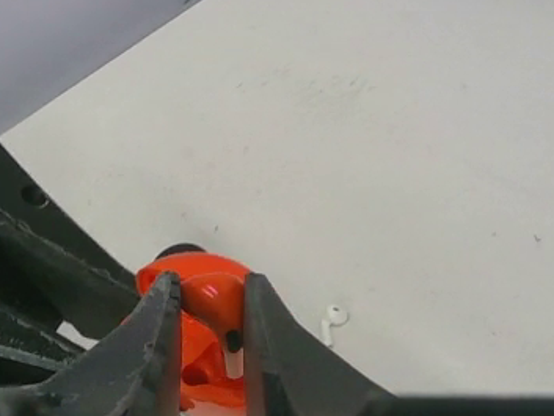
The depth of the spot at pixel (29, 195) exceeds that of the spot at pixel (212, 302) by 5.6 centimeters.
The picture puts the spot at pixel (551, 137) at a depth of 50.4 centimeters.
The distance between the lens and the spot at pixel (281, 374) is 8.7 centimeters.
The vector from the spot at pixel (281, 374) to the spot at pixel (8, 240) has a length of 14.2 centimeters.
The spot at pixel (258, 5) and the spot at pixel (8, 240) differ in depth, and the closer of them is the spot at pixel (8, 240).
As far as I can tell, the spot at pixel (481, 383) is 37.9 centimeters from the camera.
